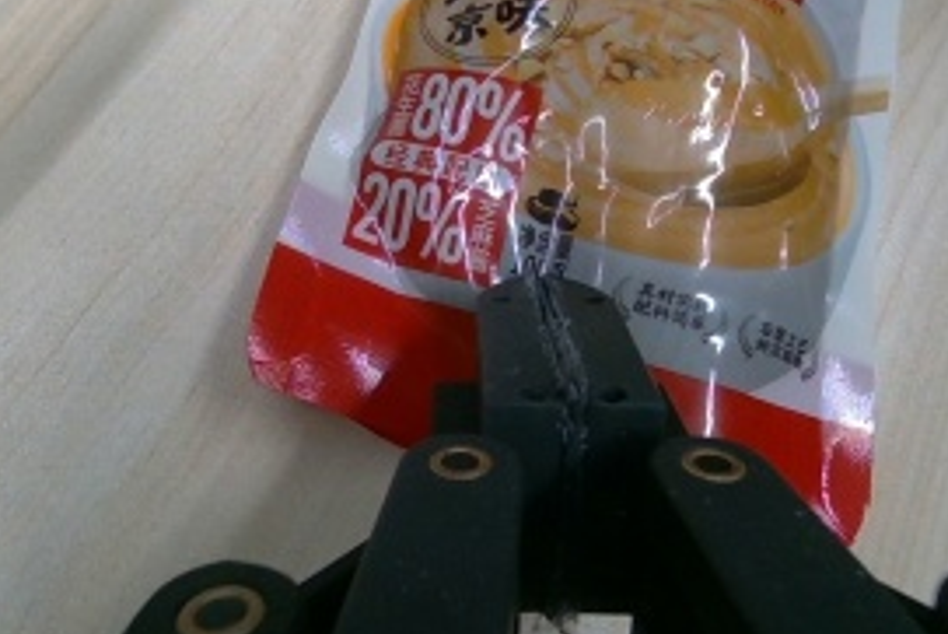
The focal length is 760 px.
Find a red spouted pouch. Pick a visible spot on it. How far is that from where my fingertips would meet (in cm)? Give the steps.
Where the fingertips would meet: pixel (537, 345), depth: about 11.4 cm
Red spouted pouch: pixel (610, 124), depth: about 11.0 cm
Forward = object depth - fingertip depth = 11.0 - 11.4 = -0.4 cm
Right of the fingertips: about 1.0 cm
Down from the fingertips: about -3.2 cm
Distance = sqrt(forward^2 + right^2 + down^2) = sqrt((-0.4)^2 + 1.0^2 + (-3.2)^2) = 3.4 cm
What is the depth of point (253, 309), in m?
0.111
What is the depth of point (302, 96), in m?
0.121
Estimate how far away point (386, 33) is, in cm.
11.9
